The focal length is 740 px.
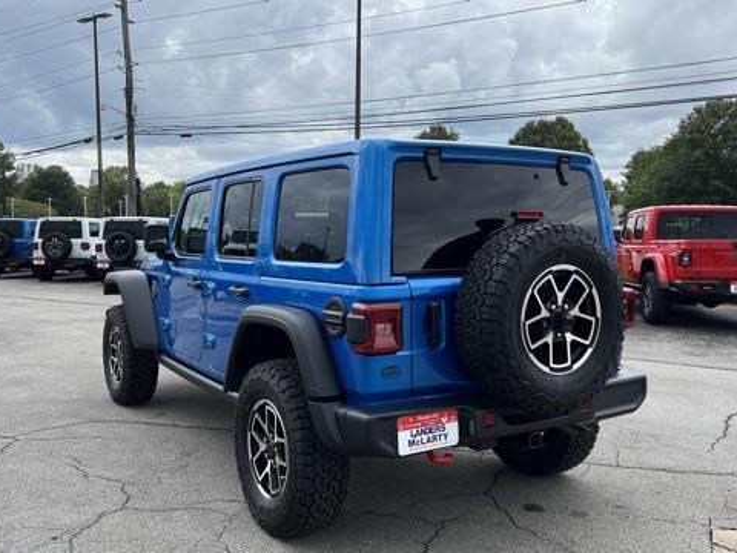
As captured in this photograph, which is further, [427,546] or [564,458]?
[564,458]

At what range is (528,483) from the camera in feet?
14.4

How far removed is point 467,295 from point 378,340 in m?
0.42

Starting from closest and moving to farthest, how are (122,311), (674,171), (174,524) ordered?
(174,524)
(122,311)
(674,171)

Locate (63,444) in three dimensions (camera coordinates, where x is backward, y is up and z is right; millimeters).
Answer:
(-5118, -1155, -2093)

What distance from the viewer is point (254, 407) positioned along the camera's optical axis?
12.3 ft

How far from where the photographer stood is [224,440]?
5227 mm

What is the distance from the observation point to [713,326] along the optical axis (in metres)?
11.3

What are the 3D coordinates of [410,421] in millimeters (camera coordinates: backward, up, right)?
(-3177, -620, 180)

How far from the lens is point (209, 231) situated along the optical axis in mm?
4711

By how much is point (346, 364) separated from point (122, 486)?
6.18 feet

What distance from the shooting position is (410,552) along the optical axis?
3468 mm

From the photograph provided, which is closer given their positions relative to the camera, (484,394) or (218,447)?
(484,394)

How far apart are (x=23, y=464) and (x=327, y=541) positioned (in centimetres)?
228

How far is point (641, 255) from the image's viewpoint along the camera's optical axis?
11.6 metres

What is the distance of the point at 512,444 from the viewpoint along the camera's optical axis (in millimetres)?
3749

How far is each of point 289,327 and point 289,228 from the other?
26.4 inches

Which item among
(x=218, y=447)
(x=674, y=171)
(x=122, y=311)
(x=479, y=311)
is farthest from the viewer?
(x=674, y=171)

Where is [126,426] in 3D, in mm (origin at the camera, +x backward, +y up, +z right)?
(-5578, -1121, -1811)

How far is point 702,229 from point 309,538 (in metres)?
9.91

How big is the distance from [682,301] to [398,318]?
9185 mm

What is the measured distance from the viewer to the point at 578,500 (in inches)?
162

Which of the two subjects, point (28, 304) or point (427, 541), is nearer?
point (427, 541)
